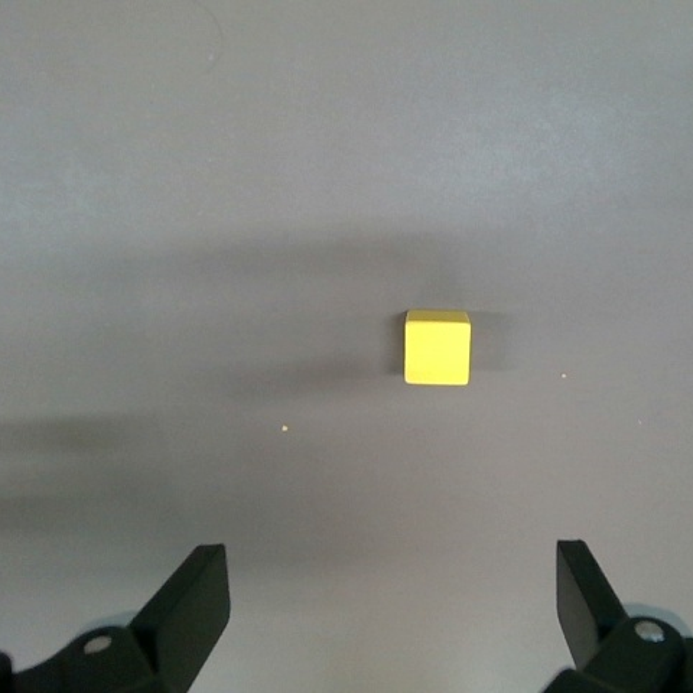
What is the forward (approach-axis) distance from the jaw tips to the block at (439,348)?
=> About 10.5 inches, forward only.
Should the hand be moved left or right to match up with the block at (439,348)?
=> Right, judging by the image.
